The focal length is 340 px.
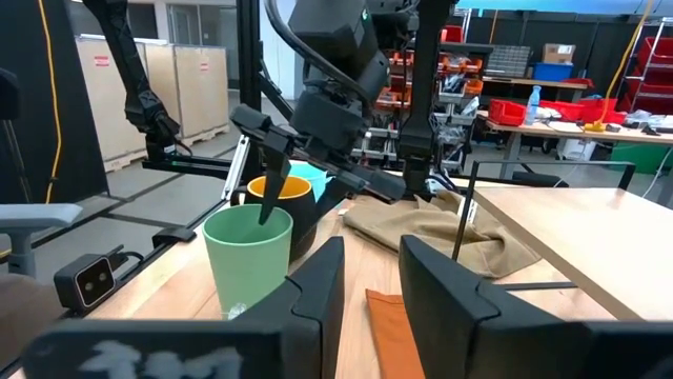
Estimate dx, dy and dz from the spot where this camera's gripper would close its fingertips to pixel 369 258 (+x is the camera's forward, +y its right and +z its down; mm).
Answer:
(399, 37, 84)

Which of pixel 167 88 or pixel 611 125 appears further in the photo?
pixel 167 88

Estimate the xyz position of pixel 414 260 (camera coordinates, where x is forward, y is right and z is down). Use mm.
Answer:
(87, 20, 18)

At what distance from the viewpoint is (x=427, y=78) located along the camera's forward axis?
0.611m

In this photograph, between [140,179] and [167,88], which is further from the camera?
[167,88]

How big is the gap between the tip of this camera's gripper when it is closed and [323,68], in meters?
0.215

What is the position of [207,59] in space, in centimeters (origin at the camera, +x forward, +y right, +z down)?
(382.1, -147.5, -147.6)

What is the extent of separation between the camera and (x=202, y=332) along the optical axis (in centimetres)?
3.4

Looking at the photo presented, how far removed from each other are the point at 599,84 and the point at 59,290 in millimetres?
4796

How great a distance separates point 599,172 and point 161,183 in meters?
4.413

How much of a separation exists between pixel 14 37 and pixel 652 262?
2.730m

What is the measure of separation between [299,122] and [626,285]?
26.4cm

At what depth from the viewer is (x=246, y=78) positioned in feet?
2.253

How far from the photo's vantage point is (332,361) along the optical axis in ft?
0.250

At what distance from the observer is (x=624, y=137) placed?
78.01 inches

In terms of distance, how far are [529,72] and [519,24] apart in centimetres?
52.1

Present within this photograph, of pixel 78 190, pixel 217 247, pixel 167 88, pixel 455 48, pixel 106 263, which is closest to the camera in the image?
pixel 217 247

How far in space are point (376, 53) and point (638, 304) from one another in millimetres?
285

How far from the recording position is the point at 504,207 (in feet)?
1.120

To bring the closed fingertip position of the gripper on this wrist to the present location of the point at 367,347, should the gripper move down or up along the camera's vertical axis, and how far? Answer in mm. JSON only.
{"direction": "down", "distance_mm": 146}

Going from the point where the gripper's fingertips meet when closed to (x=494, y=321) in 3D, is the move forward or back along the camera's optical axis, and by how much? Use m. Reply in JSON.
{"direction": "back", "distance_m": 0.053}

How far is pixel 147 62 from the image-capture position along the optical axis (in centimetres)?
344.7

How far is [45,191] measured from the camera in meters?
2.151

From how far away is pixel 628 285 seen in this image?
227 millimetres

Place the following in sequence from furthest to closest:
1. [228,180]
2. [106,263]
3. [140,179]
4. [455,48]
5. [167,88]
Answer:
[167,88] > [140,179] > [455,48] > [228,180] > [106,263]

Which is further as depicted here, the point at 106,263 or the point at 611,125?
the point at 611,125

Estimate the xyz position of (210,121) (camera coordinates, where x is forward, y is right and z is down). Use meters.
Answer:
(4.063, -1.525, -0.820)
